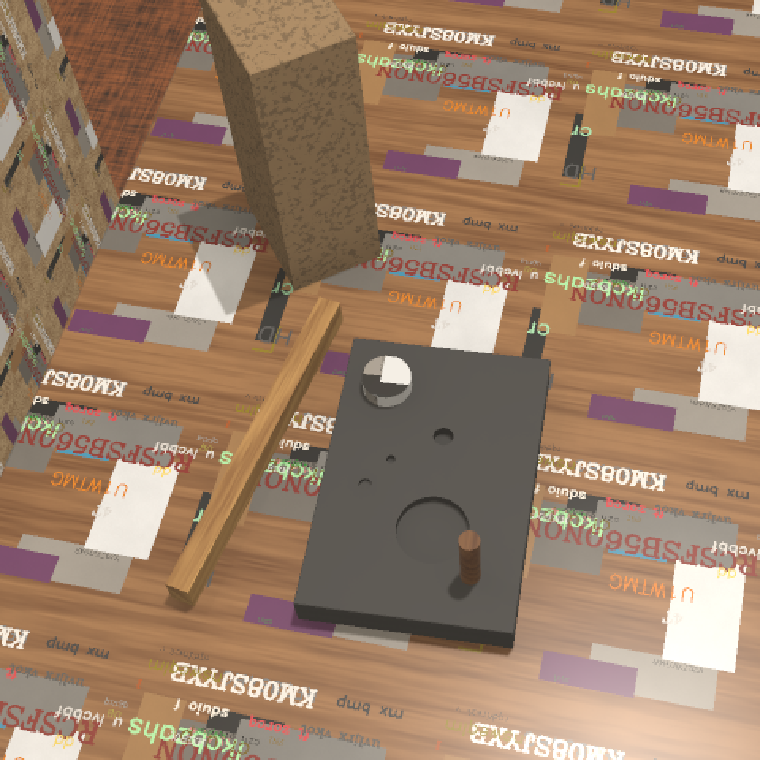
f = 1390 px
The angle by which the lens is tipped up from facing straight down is 32 degrees.
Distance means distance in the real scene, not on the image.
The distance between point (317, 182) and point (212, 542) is 0.243 m.
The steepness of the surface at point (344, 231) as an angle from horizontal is 90 degrees.
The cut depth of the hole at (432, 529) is 0.007 m.
